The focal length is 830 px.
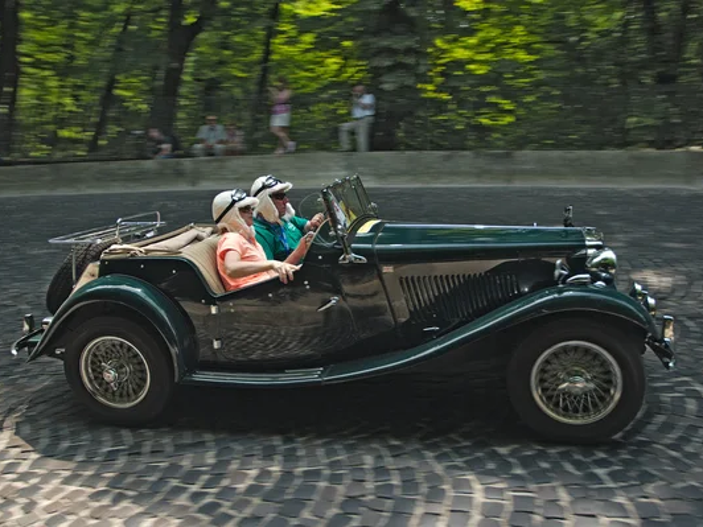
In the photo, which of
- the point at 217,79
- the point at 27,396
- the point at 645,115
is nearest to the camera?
the point at 27,396

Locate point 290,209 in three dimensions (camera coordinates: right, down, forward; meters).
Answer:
(-0.47, -0.41, 6.32)

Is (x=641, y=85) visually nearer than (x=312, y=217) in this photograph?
No

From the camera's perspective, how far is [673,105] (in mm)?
18316

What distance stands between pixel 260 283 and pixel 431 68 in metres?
16.1

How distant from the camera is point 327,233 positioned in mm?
5175

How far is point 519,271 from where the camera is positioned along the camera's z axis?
499 centimetres

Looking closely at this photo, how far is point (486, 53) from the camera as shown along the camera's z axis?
21.0m

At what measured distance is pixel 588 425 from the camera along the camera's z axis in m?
4.63

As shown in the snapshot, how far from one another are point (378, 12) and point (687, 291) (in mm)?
13718

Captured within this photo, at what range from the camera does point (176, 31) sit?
2217 cm

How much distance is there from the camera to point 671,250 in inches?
395

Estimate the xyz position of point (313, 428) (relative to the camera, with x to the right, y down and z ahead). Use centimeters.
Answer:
(-23, 102, 514)

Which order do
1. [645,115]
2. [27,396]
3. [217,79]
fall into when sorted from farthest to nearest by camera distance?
1. [217,79]
2. [645,115]
3. [27,396]

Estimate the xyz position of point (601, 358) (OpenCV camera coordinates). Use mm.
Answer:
(1384, 526, 4593)

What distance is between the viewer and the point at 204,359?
208 inches

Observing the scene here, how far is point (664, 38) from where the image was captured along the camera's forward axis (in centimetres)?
1979

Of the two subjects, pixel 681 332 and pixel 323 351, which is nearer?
pixel 323 351

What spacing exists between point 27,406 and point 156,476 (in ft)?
5.54

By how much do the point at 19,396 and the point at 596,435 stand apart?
13.0 ft

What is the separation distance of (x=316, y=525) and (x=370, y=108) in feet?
54.8

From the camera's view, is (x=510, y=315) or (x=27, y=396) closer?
(x=510, y=315)

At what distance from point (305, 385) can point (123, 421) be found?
1257 millimetres
